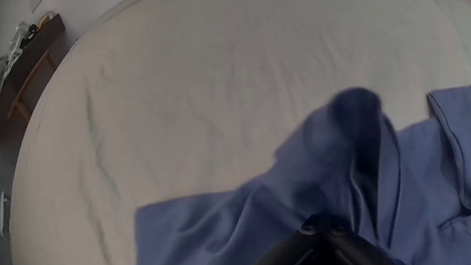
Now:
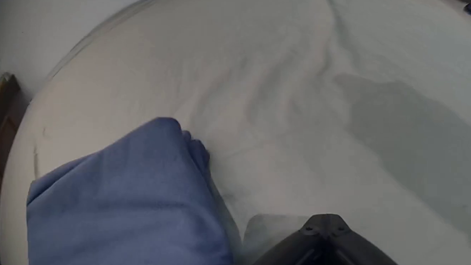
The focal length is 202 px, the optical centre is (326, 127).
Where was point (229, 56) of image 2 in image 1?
[378, 44]
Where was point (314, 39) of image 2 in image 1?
[446, 50]
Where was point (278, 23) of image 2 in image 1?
[409, 23]
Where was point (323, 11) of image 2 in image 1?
[441, 22]
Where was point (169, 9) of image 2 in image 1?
out of view
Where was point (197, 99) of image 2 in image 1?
[365, 81]
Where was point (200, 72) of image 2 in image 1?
[354, 53]
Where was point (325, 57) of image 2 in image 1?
[461, 71]
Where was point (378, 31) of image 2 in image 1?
out of view
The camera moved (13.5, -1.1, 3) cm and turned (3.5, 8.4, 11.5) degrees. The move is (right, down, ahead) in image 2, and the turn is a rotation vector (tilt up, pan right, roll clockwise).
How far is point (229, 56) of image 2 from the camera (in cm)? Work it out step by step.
Same point in image 1: (378, 44)
Lens distortion: too large to triangulate
Depth ≈ 23.1 cm
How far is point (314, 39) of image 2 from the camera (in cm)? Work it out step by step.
Same point in image 1: (446, 50)
Lens distortion: too large to triangulate
Depth ≈ 26.0 cm
